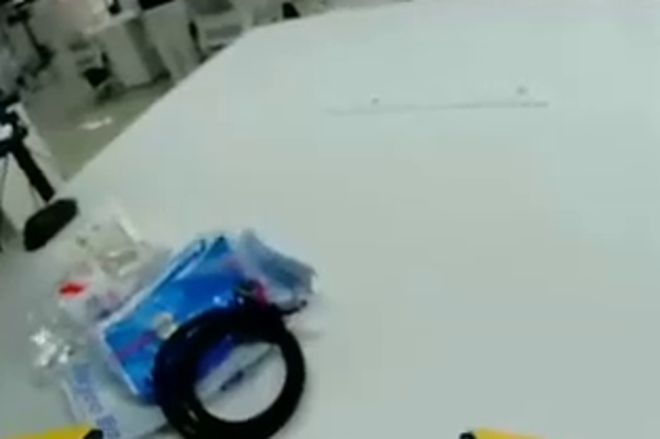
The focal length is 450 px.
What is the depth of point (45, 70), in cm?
430.4
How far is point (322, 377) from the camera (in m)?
0.28
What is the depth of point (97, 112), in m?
3.93
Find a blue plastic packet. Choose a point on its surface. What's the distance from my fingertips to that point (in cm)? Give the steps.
Where the fingertips would meet: pixel (306, 405), depth ≈ 12.8 cm
Blue plastic packet: pixel (221, 267), depth ≈ 35.1 cm
Forward = object depth - fingertip depth = 35.1 - 12.8 = 22.3 cm
Right of the fingertips ≈ -4.9 cm
Down from the fingertips ≈ -2.1 cm
Straight-line distance = sqrt(forward^2 + right^2 + down^2) = sqrt(22.3^2 + (-4.9)^2 + (-2.1)^2) = 22.9 cm
